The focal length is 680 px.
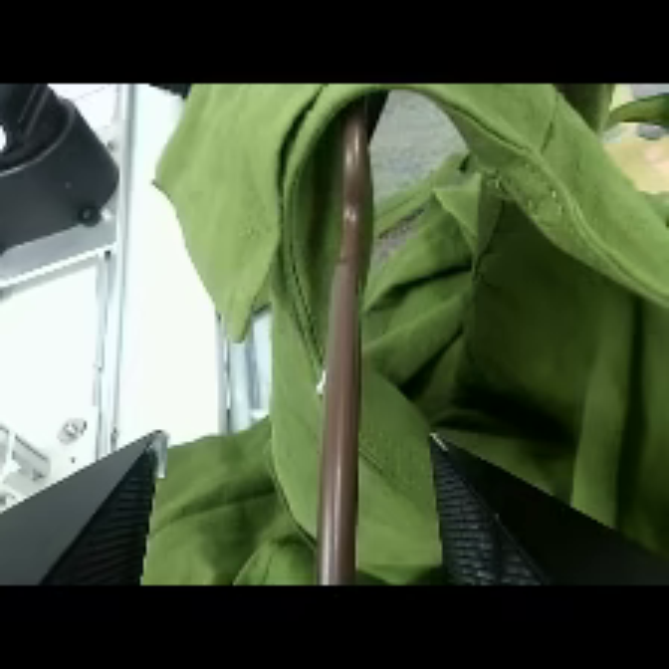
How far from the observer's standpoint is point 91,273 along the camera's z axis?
0.600m

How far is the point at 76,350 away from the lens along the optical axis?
0.556 metres

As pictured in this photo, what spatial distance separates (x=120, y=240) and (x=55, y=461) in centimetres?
20.2

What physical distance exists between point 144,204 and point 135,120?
0.108 meters

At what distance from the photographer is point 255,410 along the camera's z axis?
0.475 metres

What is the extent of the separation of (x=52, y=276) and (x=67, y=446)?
18.9 cm

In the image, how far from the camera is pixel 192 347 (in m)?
0.530

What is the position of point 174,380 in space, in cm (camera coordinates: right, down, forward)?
(-8.6, 0.7, 51.2)

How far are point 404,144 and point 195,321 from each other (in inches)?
8.76

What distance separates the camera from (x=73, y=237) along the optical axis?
0.607 m

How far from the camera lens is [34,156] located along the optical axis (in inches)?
21.49

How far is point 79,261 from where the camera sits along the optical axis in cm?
60.0

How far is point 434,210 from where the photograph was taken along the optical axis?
0.446m

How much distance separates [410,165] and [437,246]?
5.34 inches

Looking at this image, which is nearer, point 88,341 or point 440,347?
point 440,347

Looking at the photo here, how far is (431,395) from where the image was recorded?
391mm

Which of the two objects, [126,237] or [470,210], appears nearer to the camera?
[470,210]

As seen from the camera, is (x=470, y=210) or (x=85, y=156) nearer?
(x=470, y=210)

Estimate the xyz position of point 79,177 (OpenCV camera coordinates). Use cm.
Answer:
(-17.7, -16.3, 57.6)

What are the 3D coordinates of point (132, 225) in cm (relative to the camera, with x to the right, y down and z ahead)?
(-14.0, -13.0, 60.9)

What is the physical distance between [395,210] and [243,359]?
162 mm
